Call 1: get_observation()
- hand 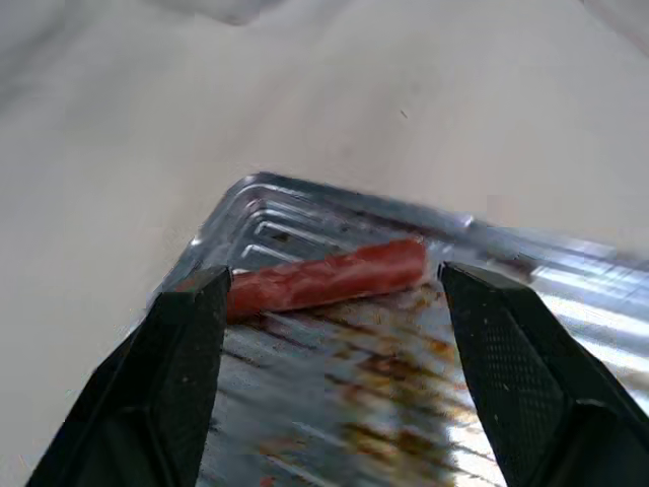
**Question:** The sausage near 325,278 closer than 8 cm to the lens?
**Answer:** no

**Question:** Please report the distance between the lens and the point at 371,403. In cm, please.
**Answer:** 13.2 cm

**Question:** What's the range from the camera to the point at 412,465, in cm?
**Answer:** 12.1 cm

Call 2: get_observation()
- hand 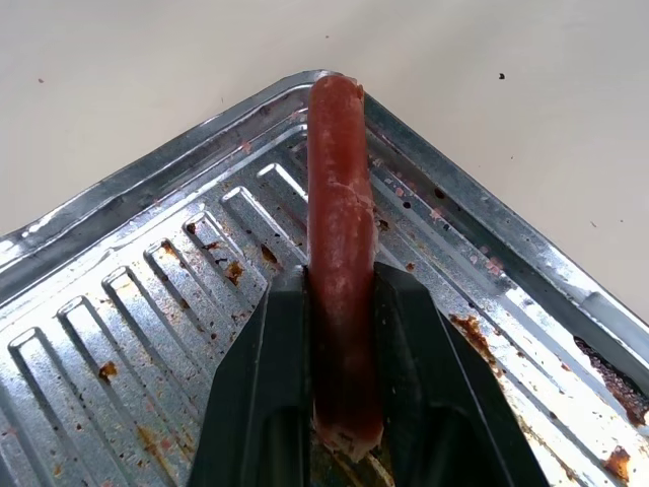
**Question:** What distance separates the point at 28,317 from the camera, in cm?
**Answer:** 10.0 cm

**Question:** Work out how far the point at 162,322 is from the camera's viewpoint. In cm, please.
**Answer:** 10.2 cm

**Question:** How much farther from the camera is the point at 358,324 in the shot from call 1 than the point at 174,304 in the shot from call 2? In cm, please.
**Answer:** 4.3 cm

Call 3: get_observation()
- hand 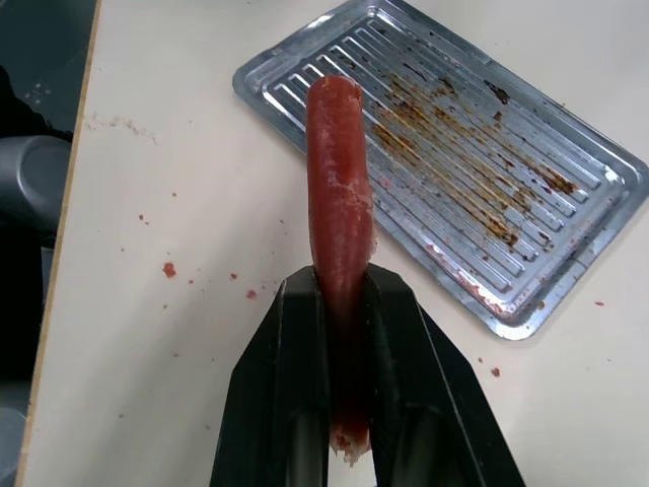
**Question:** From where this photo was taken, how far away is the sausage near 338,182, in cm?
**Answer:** 8.9 cm

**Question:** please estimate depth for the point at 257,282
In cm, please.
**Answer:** 21.5 cm

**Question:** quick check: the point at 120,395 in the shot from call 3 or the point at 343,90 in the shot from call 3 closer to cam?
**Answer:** the point at 343,90 in the shot from call 3

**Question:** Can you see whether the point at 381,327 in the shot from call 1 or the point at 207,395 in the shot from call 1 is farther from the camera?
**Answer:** the point at 381,327 in the shot from call 1

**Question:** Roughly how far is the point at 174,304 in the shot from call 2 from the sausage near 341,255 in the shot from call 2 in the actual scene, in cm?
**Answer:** 4.7 cm

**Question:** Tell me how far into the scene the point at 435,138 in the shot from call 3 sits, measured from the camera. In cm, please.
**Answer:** 24.1 cm

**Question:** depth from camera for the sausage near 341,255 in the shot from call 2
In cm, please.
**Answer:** 8.7 cm

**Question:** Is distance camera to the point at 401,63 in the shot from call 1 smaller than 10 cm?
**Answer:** no

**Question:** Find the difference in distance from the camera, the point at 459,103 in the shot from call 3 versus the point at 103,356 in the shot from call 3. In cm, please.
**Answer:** 4.8 cm

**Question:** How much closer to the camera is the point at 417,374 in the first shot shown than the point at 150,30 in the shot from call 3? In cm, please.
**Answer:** 13.7 cm

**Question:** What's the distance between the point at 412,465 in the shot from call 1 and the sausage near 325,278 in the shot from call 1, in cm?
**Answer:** 6.6 cm

